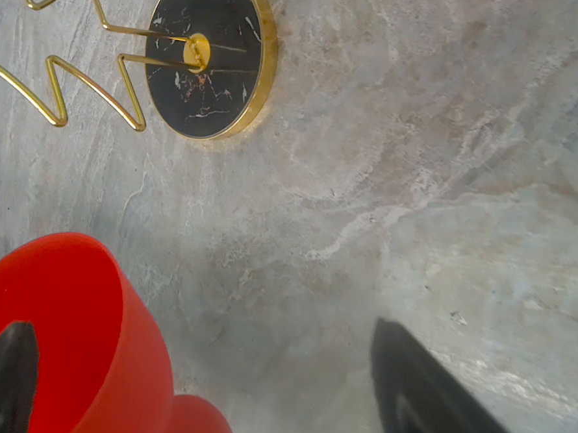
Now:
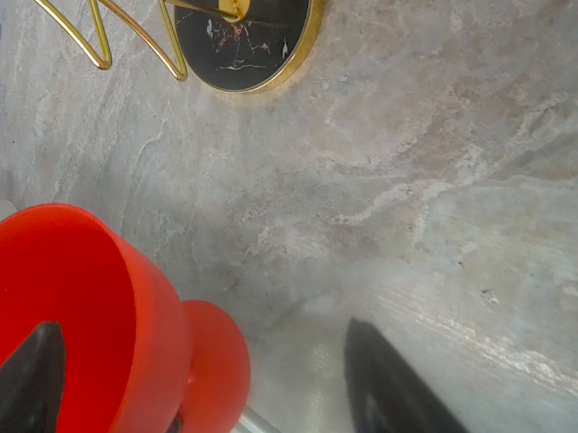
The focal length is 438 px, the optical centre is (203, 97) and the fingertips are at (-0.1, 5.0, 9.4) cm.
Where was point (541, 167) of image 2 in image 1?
[486, 183]
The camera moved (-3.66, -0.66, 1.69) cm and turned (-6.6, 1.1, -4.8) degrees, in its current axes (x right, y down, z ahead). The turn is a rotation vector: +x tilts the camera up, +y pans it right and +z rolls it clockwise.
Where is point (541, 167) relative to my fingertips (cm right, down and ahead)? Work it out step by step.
Match in image 1: (486, 183)
Lens distortion: small
Corrected for the turn = (486, 183) rotated by (6.6, -1.1, 4.8) degrees = (463, 153)
Parallax in x = 463 - 541 = -78 px
Pixels from centre = 463 - 203 = 260 px
Depth = (focal length × move right - pixels from centre × move ahead) / parallax = (438 × (-3.66) - 260 × 1.69) / (-78) = (-1603.08 - 439.4) / (-78) = -2042.48 / (-78) = 26.2 cm
Right of the camera ≈ 20.4 cm
Down from the camera ≈ 4.0 cm
From the fingertips = (right, down, depth) - fingertips = (20.4, 4.0, 26.2) - (-0.1, 5.0, 9.4) = (20.5, -1.0, 16.8) cm
Would the fingertips close on that exact spot? no
